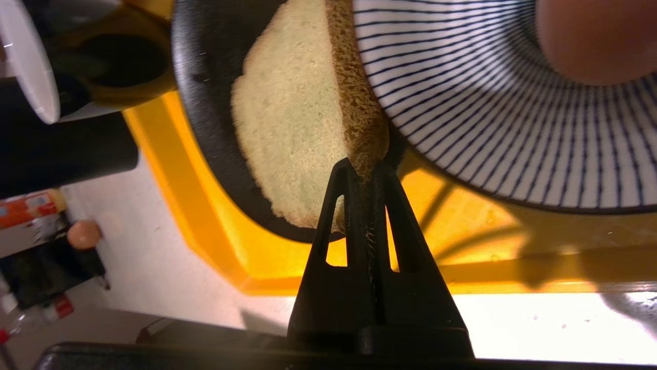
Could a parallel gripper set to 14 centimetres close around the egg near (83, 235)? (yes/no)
Yes.
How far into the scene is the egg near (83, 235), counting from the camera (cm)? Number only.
66
